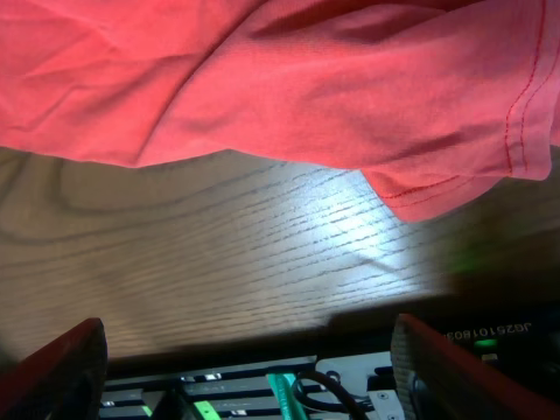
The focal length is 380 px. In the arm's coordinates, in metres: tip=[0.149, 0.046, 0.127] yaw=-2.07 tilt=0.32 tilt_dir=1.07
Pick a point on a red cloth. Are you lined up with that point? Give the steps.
Red cloth: pixel (425, 92)
Going straight down, the gripper lands at: (324, 170)
Error right in the picture ≈ 0.044 m
Error up in the picture ≈ 0.048 m
Picture right, in the arm's axes = (cos(yaw), sin(yaw)) = (cos(-2.07), sin(-2.07)) = (-0.479, -0.878)
Picture up, in the arm's axes = (-sin(yaw), cos(yaw)) = (0.878, -0.479)
Move = error right × picture right + error up × picture up = 0.044 × (-0.479, -0.878) + 0.048 × (0.878, -0.479) = (0.021, -0.062) m
Target = tip + move = (0.149, 0.046) + (0.021, -0.062) = (0.170, -0.016) m
Length of the move = √(0.021² + (-0.062)²) = 0.065 m
Lined up (within 0.02 m)? 0.065 ≥ 0.02, so no
